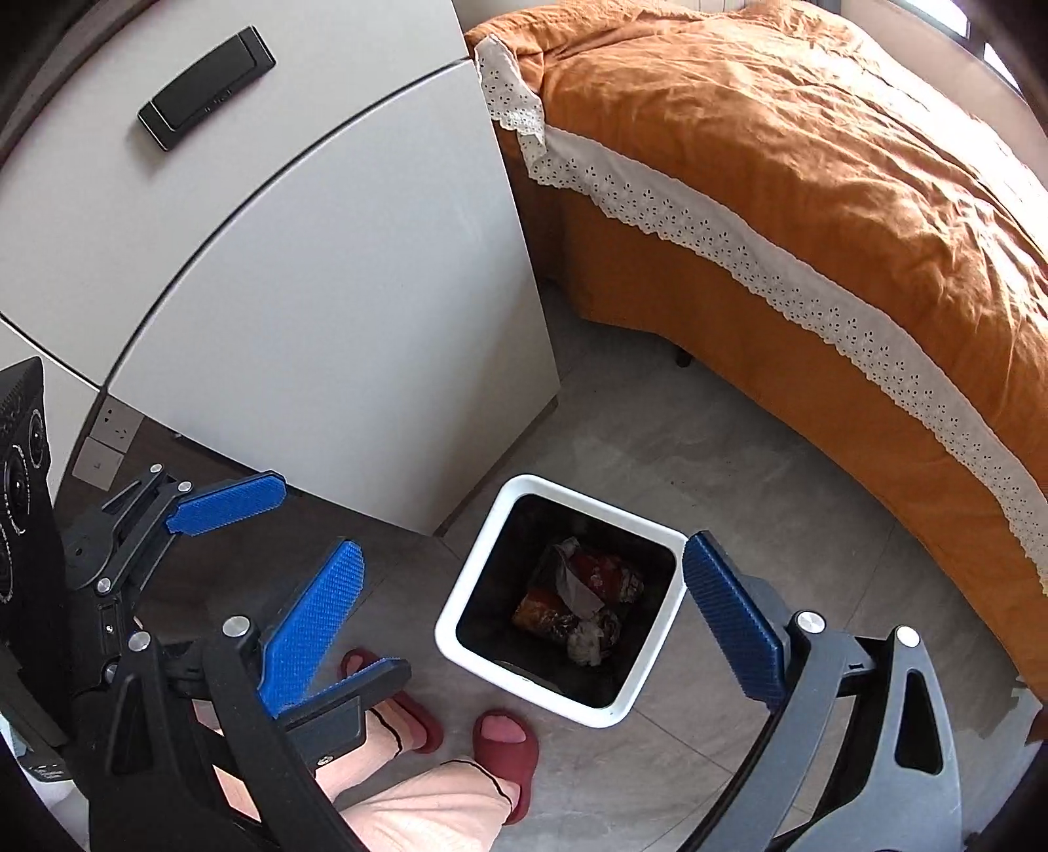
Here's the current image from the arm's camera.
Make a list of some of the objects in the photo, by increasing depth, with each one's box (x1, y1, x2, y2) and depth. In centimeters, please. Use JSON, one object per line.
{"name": "white cabinet", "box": [111, 62, 558, 533], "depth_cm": 29.9}
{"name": "white trash bin", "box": [436, 475, 686, 728], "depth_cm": 42.8}
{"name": "red slipper", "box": [472, 709, 539, 825], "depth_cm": 47.1}
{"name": "red slipper", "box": [339, 648, 444, 754], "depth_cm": 55.0}

